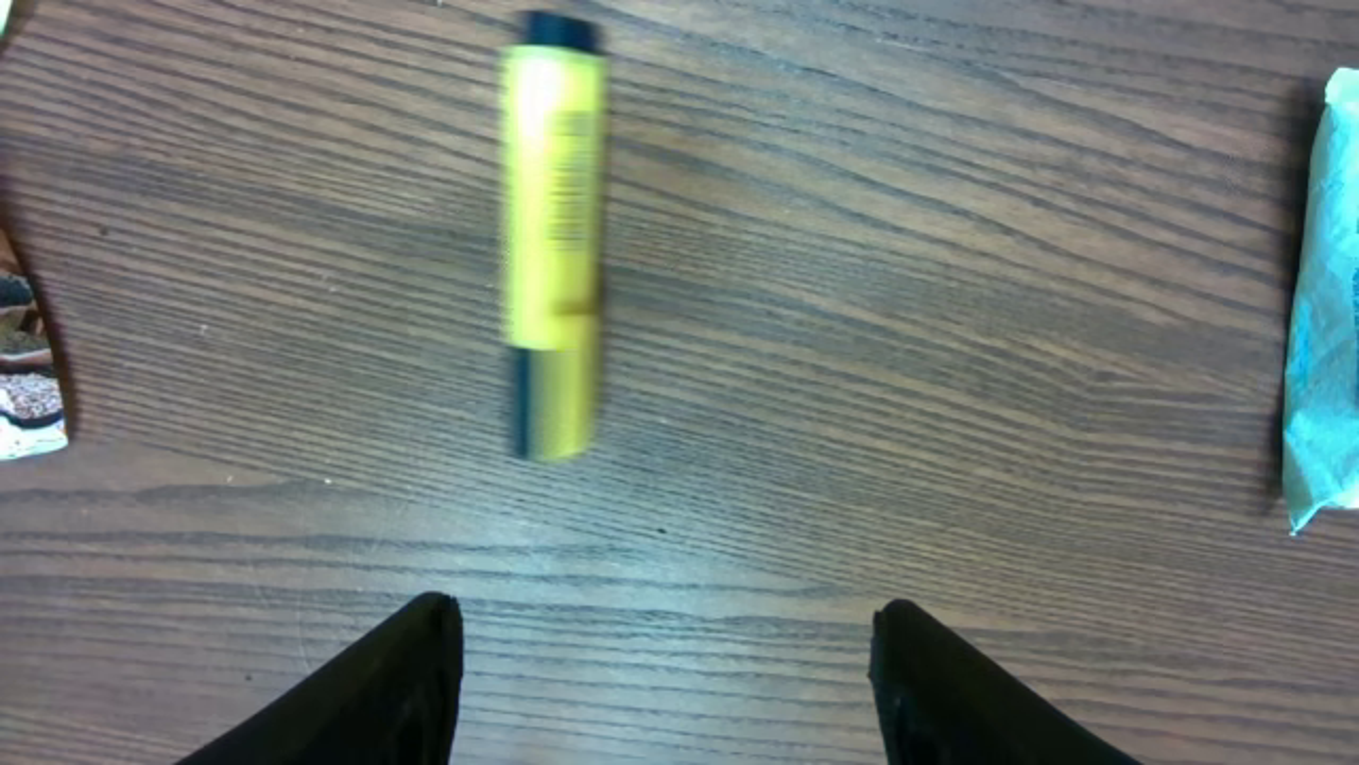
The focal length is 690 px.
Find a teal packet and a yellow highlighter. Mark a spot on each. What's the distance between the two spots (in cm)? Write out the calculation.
Teal packet: at (1323, 336), depth ~ 19.1 cm
Yellow highlighter: at (555, 64), depth ~ 18.1 cm
Difference across the image ~ 22.4 cm
Depth difference = 19.1 - 18.1 = 1.0 cm
Total distance = sqrt(difference across the image**2 + depth difference**2) = sqrt(22.4**2 + 1.0**2) = 22.4 cm
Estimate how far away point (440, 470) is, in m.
0.223
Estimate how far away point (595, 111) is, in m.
0.187
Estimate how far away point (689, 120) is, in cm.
18.9
